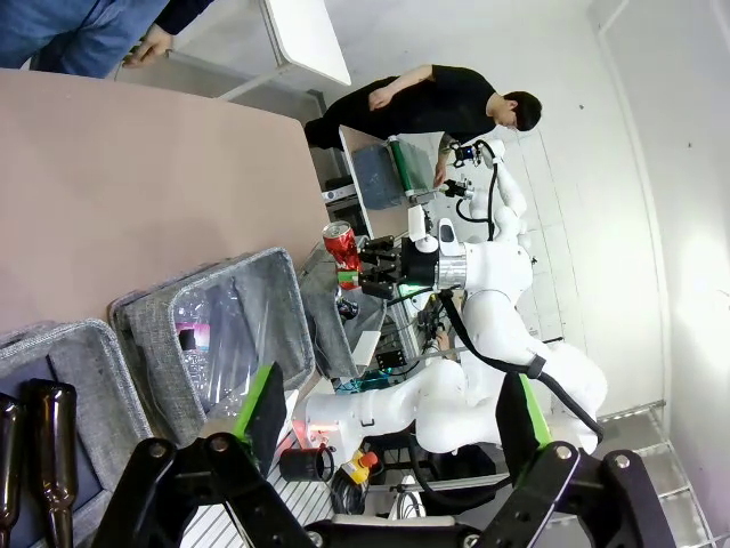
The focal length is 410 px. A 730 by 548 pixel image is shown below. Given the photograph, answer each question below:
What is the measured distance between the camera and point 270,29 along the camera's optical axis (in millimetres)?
1092

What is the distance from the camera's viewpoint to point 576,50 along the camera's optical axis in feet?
9.42

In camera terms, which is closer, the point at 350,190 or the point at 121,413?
the point at 121,413

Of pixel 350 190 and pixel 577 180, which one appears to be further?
pixel 577 180

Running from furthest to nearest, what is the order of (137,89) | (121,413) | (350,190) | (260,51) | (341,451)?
(260,51)
(350,190)
(341,451)
(137,89)
(121,413)

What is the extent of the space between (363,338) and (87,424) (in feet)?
2.13

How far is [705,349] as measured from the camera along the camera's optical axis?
2296 millimetres

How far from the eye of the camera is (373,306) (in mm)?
978

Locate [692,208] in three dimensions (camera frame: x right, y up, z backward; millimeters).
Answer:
(2363, 517, -2276)

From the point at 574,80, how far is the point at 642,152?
0.87 m

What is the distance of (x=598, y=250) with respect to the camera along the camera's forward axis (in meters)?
3.24

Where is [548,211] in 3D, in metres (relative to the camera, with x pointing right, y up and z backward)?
(1.593, 0.593, -3.322)

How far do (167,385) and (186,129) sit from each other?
1.422 ft

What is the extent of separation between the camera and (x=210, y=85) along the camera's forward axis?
7.123 feet

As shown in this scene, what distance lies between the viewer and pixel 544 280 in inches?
136.57

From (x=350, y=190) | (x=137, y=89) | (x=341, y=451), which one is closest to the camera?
(x=137, y=89)

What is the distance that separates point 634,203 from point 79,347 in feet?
12.61

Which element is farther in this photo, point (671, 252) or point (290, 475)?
point (671, 252)

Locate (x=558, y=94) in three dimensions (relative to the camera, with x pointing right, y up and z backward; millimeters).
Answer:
(1662, 1594, -3034)

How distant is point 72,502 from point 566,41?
13.148ft

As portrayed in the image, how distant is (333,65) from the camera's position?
1468 mm

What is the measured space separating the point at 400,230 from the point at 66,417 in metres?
2.13

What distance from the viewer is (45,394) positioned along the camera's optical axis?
27.8cm
